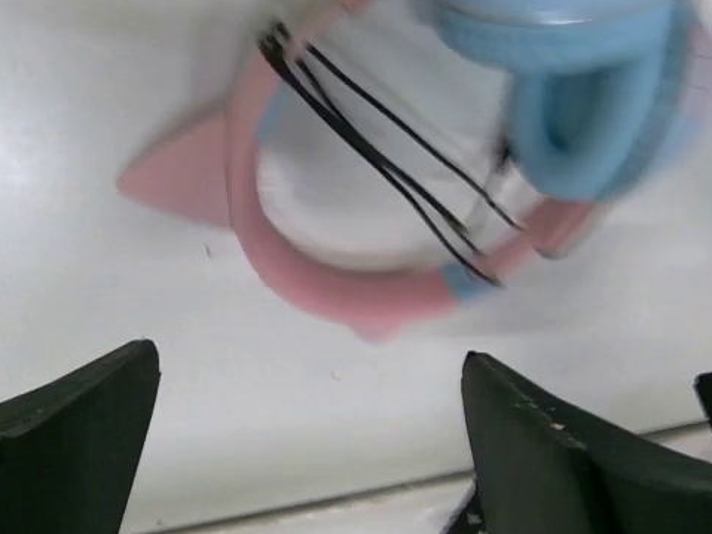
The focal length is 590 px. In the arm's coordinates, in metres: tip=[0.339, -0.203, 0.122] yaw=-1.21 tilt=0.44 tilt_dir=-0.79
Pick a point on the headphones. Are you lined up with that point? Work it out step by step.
Headphones: pixel (586, 12)
Spot straight below the gripper: (201, 159)
Gap right in the picture ~ 0.107 m
Gap up in the picture ~ 0.061 m
Picture right, in the arm's axes = (cos(yaw), sin(yaw)) = (cos(-1.21), sin(-1.21)) = (0.353, -0.936)
Picture up, in the arm's axes = (-sin(yaw), cos(yaw)) = (0.936, 0.353)
Move = gap right * picture right + gap up * picture up = 0.107 * (0.353, -0.936) + 0.061 * (0.936, 0.353) = (0.095, -0.079) m
Goal = tip + move = (0.339, -0.203) + (0.095, -0.079) = (0.434, -0.282) m
Distance to move = sqrt(0.095**2 + (-0.079)**2) = 0.124 m
Lined up (within 0.02 m)? 0.124 >= 0.02, so no
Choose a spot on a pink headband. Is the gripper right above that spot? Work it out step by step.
Pink headband: pixel (199, 176)
Spot straight below the gripper: (201, 159)
Gap right in the picture ~ -0.002 m
Gap up in the picture ~ -0.008 m
Picture right, in the arm's axes = (cos(yaw), sin(yaw)) = (cos(-1.21), sin(-1.21)) = (0.353, -0.936)
Picture up, in the arm's axes = (-sin(yaw), cos(yaw)) = (0.936, 0.353)
Move = gap right * picture right + gap up * picture up = -0.002 * (0.353, -0.936) + (-0.008) * (0.936, 0.353) = (-0.008, -0.001) m
Goal = tip + move = (0.339, -0.203) + (-0.008, -0.001) = (0.331, -0.204) m
Distance to move = sqrt((-0.008)**2 + (-0.001)**2) = 0.008 m
Lined up (within 0.02 m)? 0.008 < 0.02, so yes
